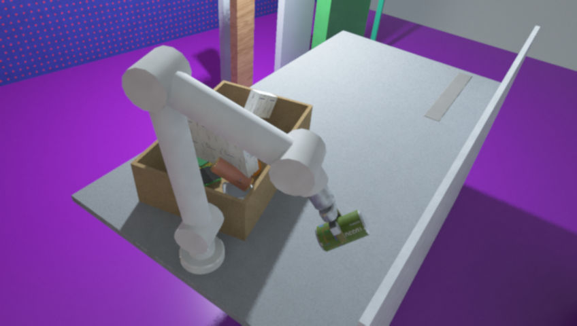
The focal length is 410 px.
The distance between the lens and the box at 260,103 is 5.0 feet.
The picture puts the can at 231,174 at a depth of 4.2 feet.
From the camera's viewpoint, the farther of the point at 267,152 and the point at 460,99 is the point at 460,99.
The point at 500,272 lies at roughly 7.8 feet from the camera.
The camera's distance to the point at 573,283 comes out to 7.7 feet.
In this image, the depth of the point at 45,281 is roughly 6.9 feet.
